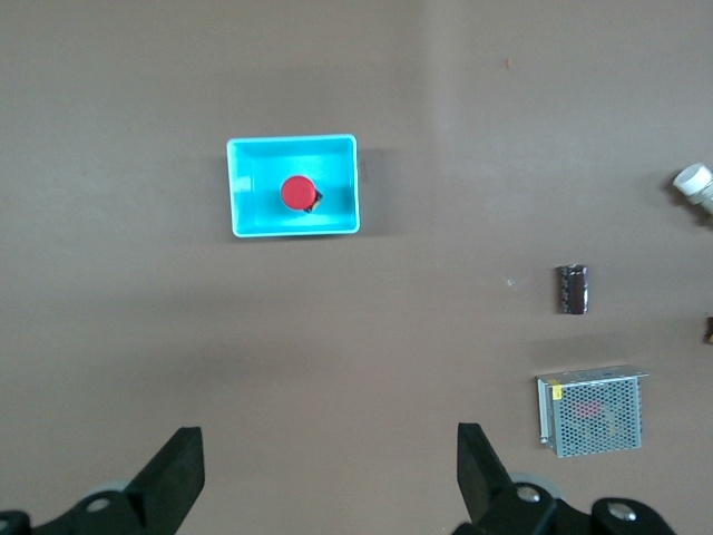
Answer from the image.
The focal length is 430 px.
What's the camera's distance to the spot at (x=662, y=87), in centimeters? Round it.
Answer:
Approximately 53 centimeters
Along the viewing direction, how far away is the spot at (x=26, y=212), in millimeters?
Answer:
Approximately 555 millimeters
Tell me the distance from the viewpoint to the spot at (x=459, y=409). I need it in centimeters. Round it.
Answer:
Approximately 59 centimeters
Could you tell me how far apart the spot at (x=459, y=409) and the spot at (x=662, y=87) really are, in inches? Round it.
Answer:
Approximately 19 inches
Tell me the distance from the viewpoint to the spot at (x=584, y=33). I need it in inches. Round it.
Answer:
Approximately 21 inches
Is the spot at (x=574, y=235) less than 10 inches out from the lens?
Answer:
No
